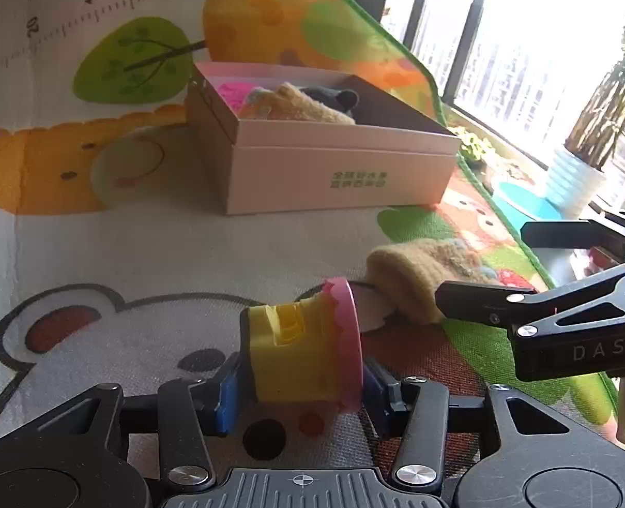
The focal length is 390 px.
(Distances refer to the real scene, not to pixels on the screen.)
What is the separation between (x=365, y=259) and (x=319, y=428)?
0.13 metres

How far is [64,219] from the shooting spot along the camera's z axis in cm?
22.4

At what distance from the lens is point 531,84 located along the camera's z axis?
2.10 m

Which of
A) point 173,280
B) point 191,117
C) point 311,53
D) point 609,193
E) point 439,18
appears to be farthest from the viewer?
point 439,18

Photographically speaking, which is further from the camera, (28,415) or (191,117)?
(191,117)

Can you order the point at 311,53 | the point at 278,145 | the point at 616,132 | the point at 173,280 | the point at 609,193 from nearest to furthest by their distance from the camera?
1. the point at 173,280
2. the point at 278,145
3. the point at 311,53
4. the point at 616,132
5. the point at 609,193

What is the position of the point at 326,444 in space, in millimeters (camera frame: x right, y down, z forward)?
(6, 79, 147)

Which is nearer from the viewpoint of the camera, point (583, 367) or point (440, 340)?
point (583, 367)

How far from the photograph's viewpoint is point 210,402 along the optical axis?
9.1 centimetres

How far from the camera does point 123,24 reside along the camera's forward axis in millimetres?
405

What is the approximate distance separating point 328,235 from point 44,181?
0.23 metres

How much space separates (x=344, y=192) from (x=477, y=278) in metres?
0.12

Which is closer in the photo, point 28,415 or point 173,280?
point 28,415

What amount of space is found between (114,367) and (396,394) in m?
0.12

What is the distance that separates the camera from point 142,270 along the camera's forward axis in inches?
8.04

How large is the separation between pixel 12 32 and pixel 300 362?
0.61m

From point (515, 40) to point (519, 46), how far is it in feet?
0.19

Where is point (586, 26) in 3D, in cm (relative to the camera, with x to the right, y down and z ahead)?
(166.9, -139.8, 160.3)

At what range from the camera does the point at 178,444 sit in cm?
6.8

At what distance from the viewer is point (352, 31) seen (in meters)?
0.51

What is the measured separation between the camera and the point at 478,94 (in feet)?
8.22

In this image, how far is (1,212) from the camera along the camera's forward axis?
0.21 meters

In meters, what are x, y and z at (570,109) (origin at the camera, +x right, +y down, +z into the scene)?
(1.606, -0.912, 1.900)
